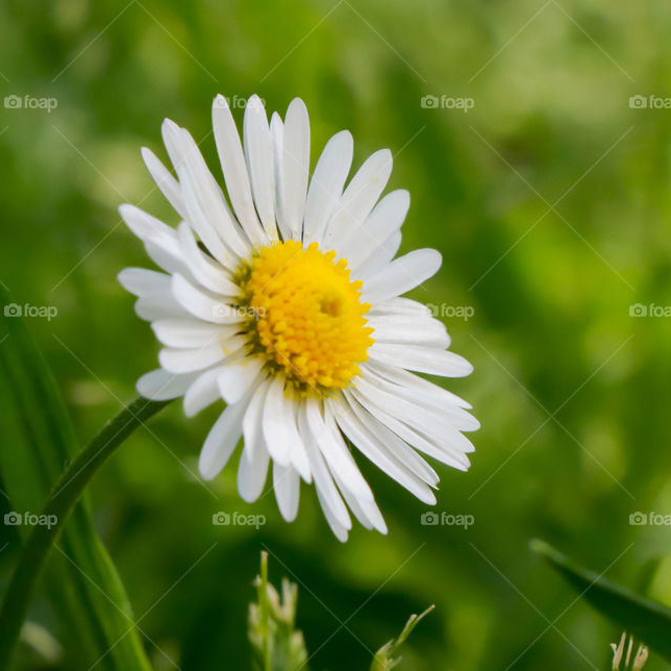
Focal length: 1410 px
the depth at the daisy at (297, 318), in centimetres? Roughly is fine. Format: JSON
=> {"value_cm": 7}
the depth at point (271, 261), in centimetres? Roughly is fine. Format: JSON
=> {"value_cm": 7}
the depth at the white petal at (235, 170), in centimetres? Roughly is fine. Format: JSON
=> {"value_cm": 7}
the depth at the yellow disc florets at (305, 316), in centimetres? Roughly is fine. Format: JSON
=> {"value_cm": 7}
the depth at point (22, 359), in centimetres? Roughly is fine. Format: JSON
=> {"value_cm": 7}
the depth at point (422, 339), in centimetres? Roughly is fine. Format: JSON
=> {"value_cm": 7}
